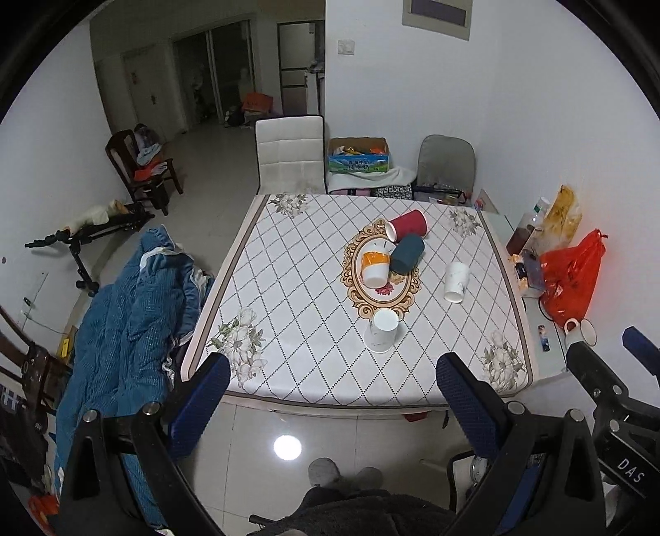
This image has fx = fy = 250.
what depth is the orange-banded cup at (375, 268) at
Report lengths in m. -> Depth: 0.59 metres.
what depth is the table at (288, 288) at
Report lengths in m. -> Depth: 0.63 metres.
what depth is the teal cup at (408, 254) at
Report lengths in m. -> Depth: 0.62 metres.
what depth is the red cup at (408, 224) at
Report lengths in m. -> Depth: 0.68 metres.
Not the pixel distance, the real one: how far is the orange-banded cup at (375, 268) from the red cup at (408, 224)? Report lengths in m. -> About 0.20 metres, straight-line.
